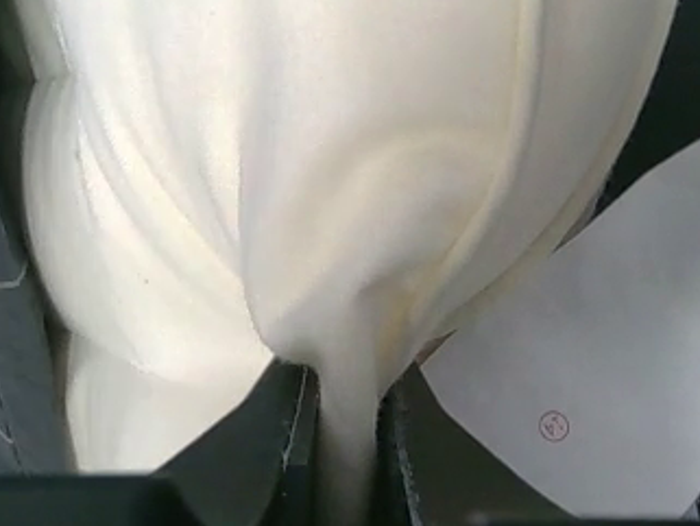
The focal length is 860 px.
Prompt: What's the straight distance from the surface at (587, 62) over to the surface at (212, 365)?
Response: approximately 9.3 cm

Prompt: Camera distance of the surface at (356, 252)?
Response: approximately 13.6 cm

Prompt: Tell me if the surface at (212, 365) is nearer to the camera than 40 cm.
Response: yes

